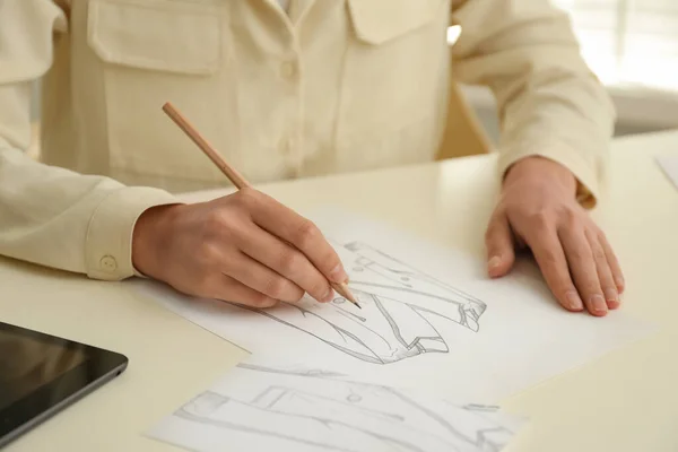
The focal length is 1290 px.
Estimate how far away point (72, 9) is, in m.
0.97
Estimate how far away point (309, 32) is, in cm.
97.5
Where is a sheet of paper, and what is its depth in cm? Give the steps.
Pixel: (416, 319)
Opposite edges: (136, 283), (646, 332)
Size in the image = √((646 − 136)² + (332 − 283)²) = 512 px
Actual size ≈ 29.5 cm
Distance = focal length × actual size / size in the image = 1290 × 29.5 / 512 = 74.3 cm
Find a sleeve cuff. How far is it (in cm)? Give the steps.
Pixel: (564, 159)
Opposite edges: (504, 150), (599, 184)
Size in the image = √((599 − 504)² + (184 − 150)²) = 101 px
Actual size ≈ 7.3 cm
Distance = focal length × actual size / size in the image = 1290 × 7.3 / 101 = 93.2 cm
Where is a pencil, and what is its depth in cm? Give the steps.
Pixel: (233, 176)
Opposite edges: (165, 104), (362, 307)
Size in the image = √((362 − 165)² + (307 − 104)²) = 283 px
Actual size ≈ 17.6 cm
Distance = focal length × actual size / size in the image = 1290 × 17.6 / 283 = 80.2 cm
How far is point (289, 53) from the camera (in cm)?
96.0
